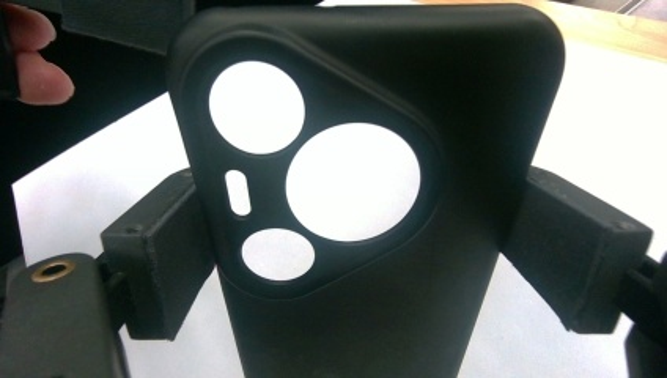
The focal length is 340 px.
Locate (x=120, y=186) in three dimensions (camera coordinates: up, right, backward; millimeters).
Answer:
(2, -208, -333)

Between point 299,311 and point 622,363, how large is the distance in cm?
16.8

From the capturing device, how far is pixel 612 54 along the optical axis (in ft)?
0.97

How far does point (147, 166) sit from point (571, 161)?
1.212ft

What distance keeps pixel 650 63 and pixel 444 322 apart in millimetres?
320

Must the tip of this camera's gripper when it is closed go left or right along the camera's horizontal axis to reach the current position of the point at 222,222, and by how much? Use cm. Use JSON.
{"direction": "left", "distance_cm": 3.5}

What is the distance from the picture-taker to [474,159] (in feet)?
0.24

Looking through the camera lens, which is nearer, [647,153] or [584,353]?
[584,353]

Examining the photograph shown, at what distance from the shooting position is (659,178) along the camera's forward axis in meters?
0.21

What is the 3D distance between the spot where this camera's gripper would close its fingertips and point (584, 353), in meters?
0.15

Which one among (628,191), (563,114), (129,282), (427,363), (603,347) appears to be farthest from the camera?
(563,114)

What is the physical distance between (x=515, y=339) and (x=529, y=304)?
21 mm

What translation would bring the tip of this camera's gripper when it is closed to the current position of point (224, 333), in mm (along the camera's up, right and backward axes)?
(-85, -78, -103)

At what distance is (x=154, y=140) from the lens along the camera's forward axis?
14.54 inches

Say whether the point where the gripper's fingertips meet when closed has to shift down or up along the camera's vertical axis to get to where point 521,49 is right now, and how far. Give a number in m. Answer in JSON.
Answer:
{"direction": "up", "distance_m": 0.031}

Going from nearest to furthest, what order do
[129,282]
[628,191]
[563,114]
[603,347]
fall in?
1. [129,282]
2. [603,347]
3. [628,191]
4. [563,114]

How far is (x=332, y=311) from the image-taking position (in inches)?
3.67

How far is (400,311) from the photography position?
3.67 inches

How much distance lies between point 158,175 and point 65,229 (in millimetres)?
93

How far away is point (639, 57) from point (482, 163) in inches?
14.48

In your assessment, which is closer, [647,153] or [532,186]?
[532,186]

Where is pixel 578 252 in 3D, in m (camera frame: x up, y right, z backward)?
(-0.013, 0.048, -0.067)

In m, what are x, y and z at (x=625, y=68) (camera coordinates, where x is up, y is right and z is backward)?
(0.099, 0.242, -0.281)

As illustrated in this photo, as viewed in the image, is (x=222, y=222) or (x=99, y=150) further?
(x=99, y=150)

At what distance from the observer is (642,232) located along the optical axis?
0.06 m

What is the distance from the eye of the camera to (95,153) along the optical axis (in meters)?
0.38

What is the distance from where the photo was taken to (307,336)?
0.10m
